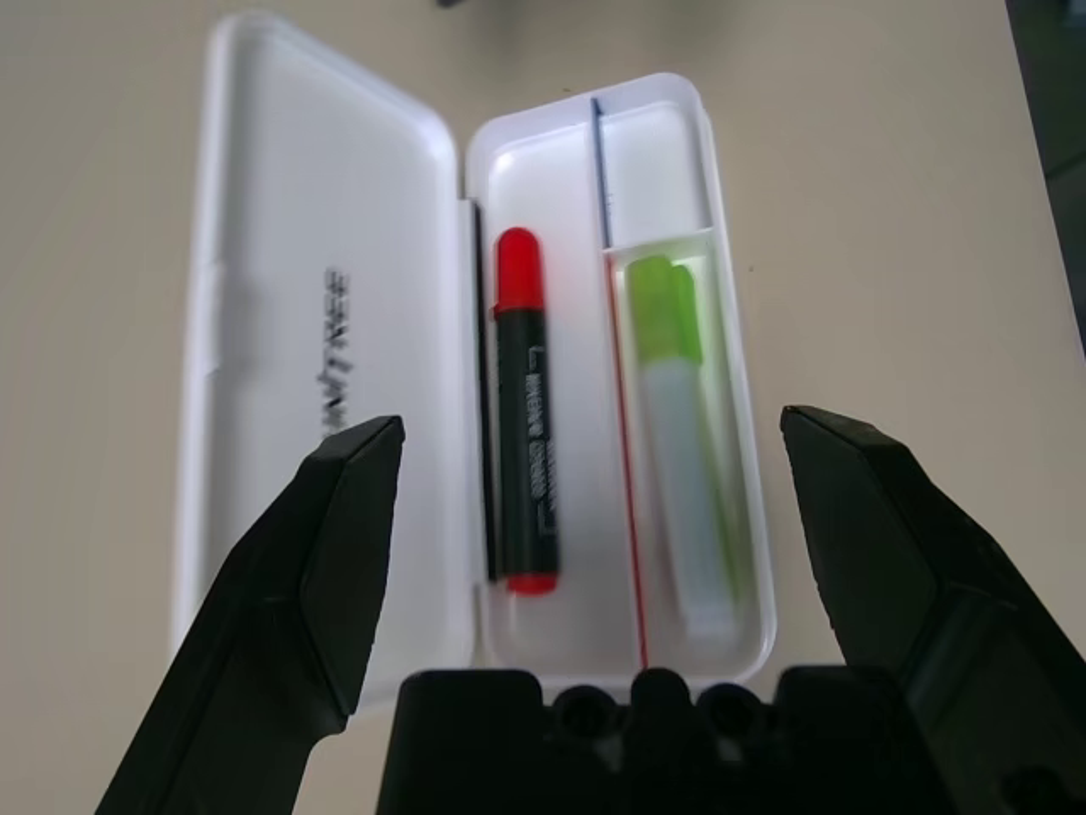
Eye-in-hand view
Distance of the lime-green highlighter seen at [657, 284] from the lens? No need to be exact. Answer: 20 cm.
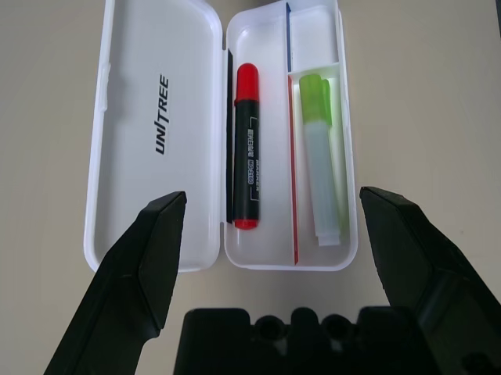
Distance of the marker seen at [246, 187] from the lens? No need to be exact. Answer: 20 cm.
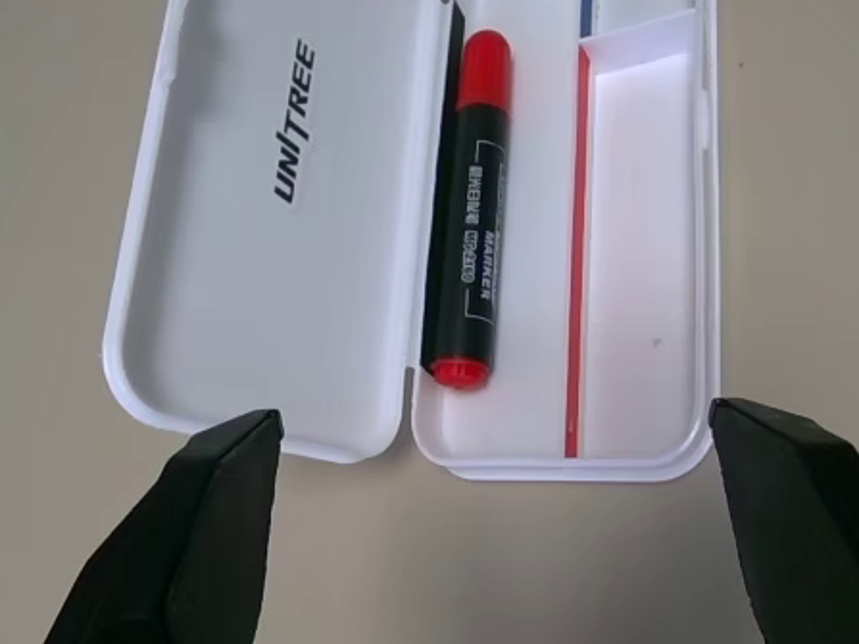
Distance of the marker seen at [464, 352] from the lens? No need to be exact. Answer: 22 cm.
